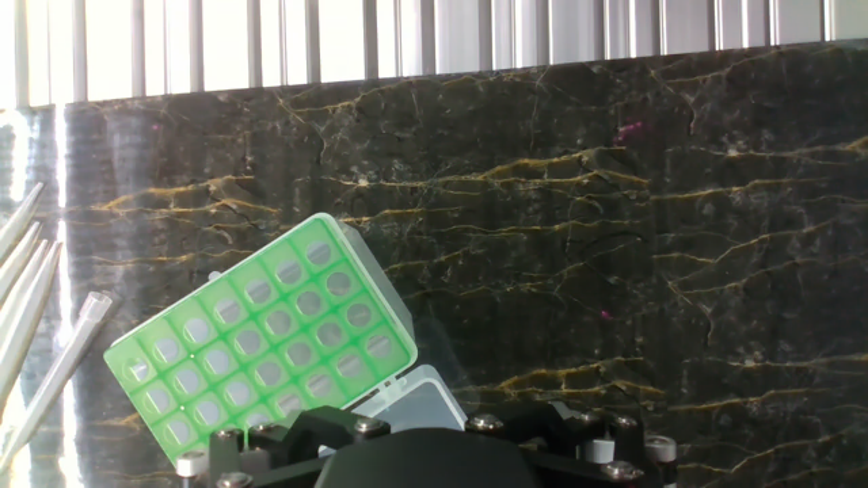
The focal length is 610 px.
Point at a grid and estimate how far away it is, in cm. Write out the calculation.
Location: (281, 340)
Opposite edges: (148, 425), (372, 283)
Size in the image = sqrt((372 - 148)^2 + (425 - 283)^2) = 265 px
Actual size ≈ 12.3 cm
Distance = focal length * actual size / size in the image = 610 * 12.3 / 265 = 28.3 cm
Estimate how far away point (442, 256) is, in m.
0.42
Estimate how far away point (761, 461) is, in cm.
42.4
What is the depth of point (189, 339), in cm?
28.5
